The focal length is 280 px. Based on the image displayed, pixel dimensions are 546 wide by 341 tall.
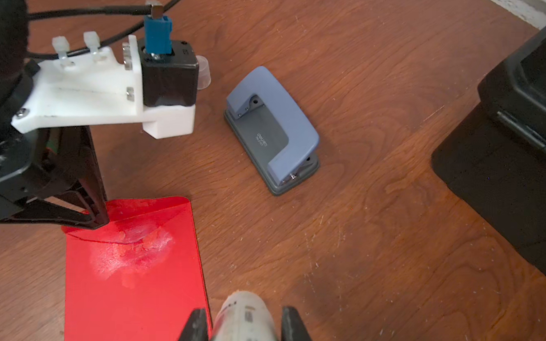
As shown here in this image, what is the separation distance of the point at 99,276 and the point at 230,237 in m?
0.110

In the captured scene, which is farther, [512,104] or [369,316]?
[369,316]

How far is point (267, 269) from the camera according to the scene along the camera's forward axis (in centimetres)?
23.4

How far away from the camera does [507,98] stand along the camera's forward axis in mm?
194

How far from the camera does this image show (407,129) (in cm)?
31.5

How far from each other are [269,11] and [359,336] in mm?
376

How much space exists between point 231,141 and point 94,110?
0.163 metres

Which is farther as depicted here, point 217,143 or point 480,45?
point 480,45

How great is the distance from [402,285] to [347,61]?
0.244 m

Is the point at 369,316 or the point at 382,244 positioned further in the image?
the point at 382,244

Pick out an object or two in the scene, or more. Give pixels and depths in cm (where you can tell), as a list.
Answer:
- table (378, 233): 25.9 cm
- hole punch (272, 132)

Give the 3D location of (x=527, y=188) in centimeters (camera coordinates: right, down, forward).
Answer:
(18.3, 1.2, 22.0)

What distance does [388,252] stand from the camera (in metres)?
0.252

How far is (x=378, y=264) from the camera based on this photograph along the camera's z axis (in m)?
0.247

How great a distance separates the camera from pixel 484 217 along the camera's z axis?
0.271 meters

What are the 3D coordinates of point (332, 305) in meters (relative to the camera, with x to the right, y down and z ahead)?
(0.046, 0.100, 0.227)

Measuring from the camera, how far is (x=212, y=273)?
0.225 meters

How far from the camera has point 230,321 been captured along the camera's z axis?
75 mm
